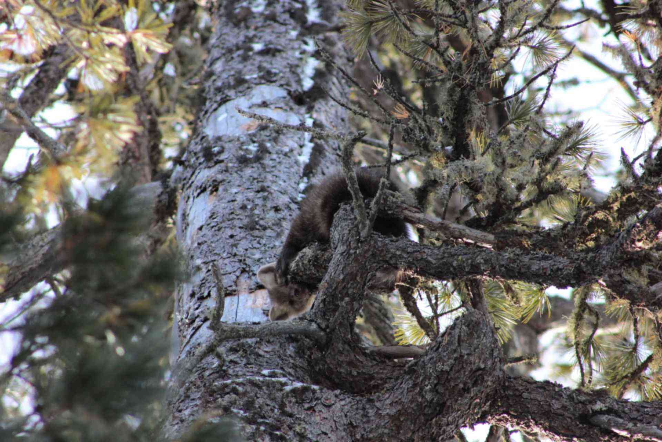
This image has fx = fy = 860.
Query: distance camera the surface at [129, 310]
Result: Somewhere near 85 cm.
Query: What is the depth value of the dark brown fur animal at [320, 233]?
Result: 139 cm from the camera.
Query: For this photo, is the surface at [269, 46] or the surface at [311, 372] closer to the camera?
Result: I'd say the surface at [311, 372].
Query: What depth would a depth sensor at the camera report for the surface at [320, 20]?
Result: 164 cm.
